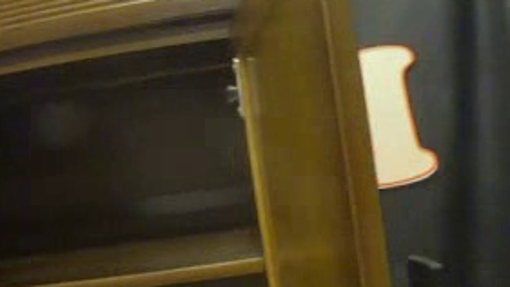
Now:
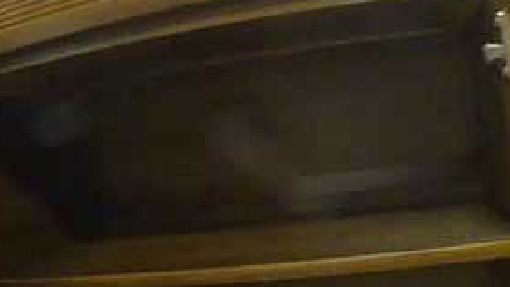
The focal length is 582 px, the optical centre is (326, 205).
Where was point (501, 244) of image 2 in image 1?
[251, 261]
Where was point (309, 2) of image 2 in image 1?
[77, 54]
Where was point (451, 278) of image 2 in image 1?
out of view
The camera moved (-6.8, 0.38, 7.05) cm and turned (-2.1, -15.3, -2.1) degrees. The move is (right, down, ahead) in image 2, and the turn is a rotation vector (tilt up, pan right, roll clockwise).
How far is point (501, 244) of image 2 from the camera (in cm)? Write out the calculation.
Same point in image 1: (251, 261)
Lens distortion: too large to triangulate
Depth: about 43.9 cm
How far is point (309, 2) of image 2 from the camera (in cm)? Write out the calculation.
Same point in image 1: (77, 54)
Lens distortion: too large to triangulate
Depth: about 41.2 cm
